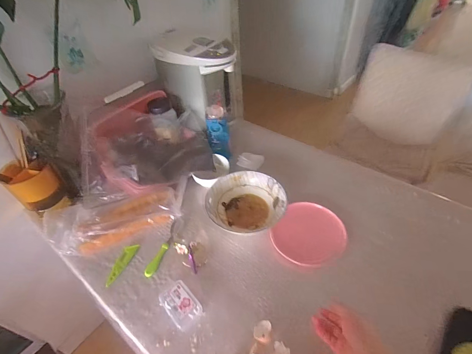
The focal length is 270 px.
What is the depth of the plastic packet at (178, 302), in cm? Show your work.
Edges: (167, 288), (194, 323)
Actual size ≈ 9.3 cm
Size in pixels = √((194 - 167)² + (323 - 288)²) = 44 px
Distance from the camera = focal length × actual size / size in pixels = 270 × 9.3 / 44 = 57.1 cm
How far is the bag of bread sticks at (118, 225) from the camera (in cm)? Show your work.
Edges: (45, 235), (177, 210)
Actual size ≈ 36.8 cm
Size in pixels = √((177 - 45)² + (235 - 210)²) = 134 px
Distance from the camera = focal length × actual size / size in pixels = 270 × 36.8 / 134 = 74.1 cm
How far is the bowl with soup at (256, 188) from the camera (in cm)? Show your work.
Edges: (204, 203), (287, 203)
Actual size ≈ 22.6 cm
Size in pixels = 287 - 204 = 83 px
Distance from the camera = focal length × actual size / size in pixels = 270 × 22.6 / 83 = 73.5 cm
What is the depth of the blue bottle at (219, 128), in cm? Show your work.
Edges: (215, 104), (220, 155)
Actual size ≈ 16.3 cm
Size in pixels = √((220 - 215)² + (155 - 104)²) = 51 px
Distance from the camera = focal length × actual size / size in pixels = 270 × 16.3 / 51 = 86.3 cm
